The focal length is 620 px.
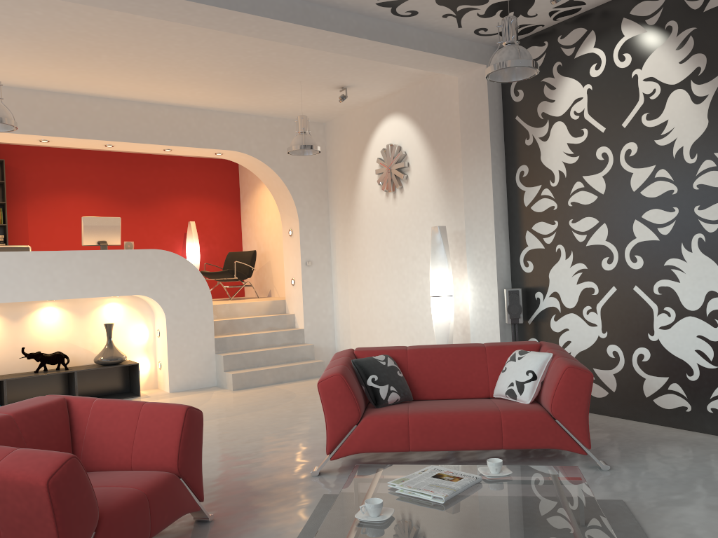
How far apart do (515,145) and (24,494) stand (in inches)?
200

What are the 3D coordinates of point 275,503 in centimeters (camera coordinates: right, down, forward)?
(-49, 138, 366)

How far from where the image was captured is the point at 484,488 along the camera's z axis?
292 centimetres

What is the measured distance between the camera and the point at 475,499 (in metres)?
2.79

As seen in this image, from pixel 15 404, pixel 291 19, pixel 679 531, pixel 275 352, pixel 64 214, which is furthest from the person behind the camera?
pixel 64 214

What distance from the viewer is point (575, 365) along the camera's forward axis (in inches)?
157

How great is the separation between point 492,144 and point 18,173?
23.5 feet

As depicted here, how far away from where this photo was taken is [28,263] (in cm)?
667

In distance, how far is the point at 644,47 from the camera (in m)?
4.95

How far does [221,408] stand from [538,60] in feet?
15.2

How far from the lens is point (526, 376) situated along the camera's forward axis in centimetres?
429

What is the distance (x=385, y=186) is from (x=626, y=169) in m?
3.18

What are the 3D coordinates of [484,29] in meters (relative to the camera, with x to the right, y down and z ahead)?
(1.14, -2.19, 5.67)

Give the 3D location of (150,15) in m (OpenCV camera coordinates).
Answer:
(-1.53, -1.86, 4.56)

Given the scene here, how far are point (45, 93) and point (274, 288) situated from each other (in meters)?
4.65

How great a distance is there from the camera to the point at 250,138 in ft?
27.0

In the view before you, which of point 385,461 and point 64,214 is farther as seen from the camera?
point 64,214

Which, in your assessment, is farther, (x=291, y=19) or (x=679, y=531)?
(x=291, y=19)

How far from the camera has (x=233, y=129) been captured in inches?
318

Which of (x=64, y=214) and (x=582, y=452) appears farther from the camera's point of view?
(x=64, y=214)

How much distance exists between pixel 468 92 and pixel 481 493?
175 inches

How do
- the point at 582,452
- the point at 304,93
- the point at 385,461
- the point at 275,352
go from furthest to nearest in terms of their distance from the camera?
the point at 275,352 → the point at 304,93 → the point at 385,461 → the point at 582,452

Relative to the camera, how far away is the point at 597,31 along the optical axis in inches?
208
